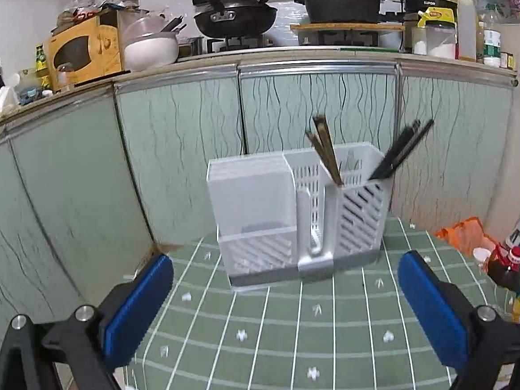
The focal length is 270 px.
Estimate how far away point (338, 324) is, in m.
0.32
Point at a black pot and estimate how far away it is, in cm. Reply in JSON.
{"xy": [329, 3], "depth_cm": 79.9}
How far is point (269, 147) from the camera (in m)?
0.81
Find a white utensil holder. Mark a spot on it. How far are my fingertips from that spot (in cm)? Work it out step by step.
Where the fingertips would meet: pixel (283, 251), depth ≈ 13.1 cm
White utensil holder: pixel (287, 222), depth ≈ 34.9 cm
Forward = object depth - fingertip depth = 34.9 - 13.1 = 21.8 cm
Right of the fingertips ≈ 0.5 cm
Down from the fingertips ≈ 2.0 cm
Total distance = √(forward² + right² + down²) = √(21.8² + 0.5² + 2.0²) = 21.9 cm
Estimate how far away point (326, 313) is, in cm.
34.0
